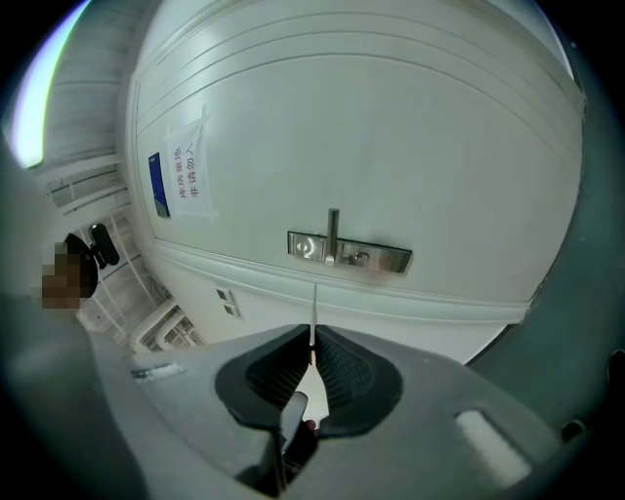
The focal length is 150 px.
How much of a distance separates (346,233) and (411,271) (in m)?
0.217

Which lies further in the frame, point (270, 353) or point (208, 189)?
point (208, 189)

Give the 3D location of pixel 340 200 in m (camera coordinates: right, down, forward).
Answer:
(0.064, -0.110, 0.328)

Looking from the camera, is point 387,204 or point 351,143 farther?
point 387,204

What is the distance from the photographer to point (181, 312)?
3.208 ft

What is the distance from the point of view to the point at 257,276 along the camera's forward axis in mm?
493

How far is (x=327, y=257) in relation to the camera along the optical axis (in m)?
0.332

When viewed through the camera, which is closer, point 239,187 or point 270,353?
point 270,353

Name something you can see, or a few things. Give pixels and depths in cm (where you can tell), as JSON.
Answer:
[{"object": "metal lock plate", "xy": [349, 252], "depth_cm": 37.5}, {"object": "key blade", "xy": [313, 311]}]

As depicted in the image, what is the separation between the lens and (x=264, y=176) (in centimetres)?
34.0

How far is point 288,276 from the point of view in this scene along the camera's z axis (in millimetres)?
466

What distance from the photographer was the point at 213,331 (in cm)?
93.4

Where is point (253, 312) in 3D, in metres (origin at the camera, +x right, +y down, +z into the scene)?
(-0.273, 0.297, 0.626)

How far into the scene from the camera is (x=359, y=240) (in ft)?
1.186

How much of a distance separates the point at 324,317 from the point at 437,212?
48.3 centimetres

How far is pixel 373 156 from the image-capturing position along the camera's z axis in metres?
0.266

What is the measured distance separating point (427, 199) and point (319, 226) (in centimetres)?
26.2

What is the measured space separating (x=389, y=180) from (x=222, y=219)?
0.486 m
